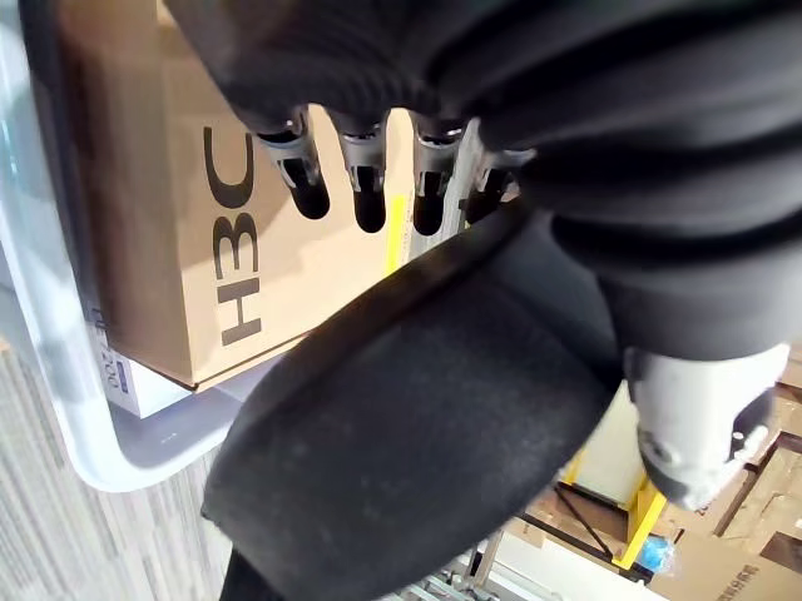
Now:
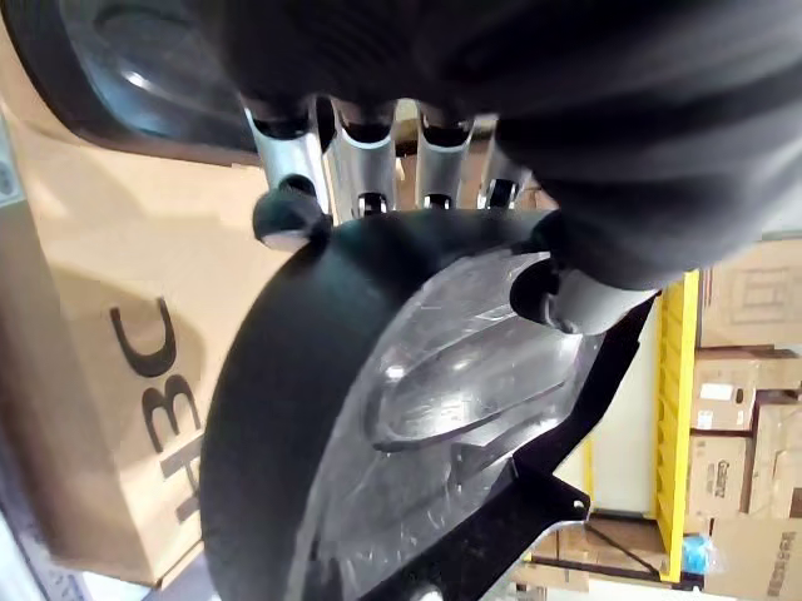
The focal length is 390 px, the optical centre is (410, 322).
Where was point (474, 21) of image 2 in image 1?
on the gripper
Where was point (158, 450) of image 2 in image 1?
[218, 276]
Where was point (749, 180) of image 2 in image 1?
on the gripper
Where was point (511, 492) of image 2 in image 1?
hidden
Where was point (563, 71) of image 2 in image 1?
on the gripper
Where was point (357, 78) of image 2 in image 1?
on the gripper
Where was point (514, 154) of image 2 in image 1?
on the gripper
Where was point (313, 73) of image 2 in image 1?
on the gripper
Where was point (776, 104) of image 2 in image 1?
on the gripper
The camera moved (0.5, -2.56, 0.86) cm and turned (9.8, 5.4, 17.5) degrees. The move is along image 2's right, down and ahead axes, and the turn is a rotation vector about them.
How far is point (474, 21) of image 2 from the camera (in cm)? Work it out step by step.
Same point in image 1: it moves with the camera, so can't triangulate
Depth ≈ 5.1 cm
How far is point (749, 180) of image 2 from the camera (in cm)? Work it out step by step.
Same point in image 1: it moves with the camera, so can't triangulate
Depth ≈ 5.3 cm
